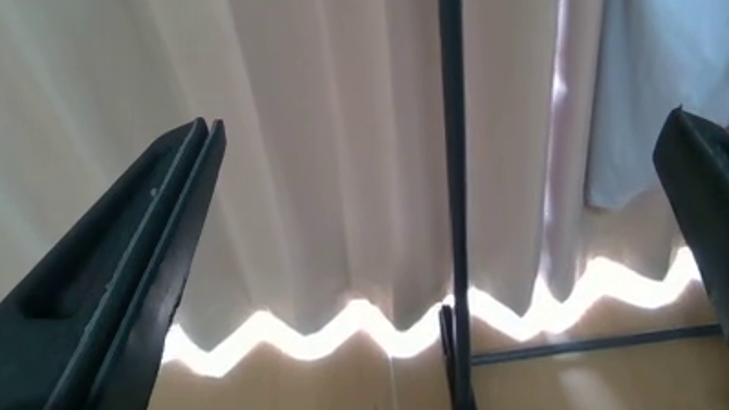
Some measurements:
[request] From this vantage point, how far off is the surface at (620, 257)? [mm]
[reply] 1046 mm
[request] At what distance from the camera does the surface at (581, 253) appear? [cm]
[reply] 100.9 cm
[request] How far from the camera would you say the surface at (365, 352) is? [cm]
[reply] 108.8 cm
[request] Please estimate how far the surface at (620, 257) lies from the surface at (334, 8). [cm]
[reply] 67.2 cm
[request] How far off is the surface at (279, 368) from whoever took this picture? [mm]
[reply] 1094 mm
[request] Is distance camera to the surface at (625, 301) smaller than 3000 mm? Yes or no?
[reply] Yes
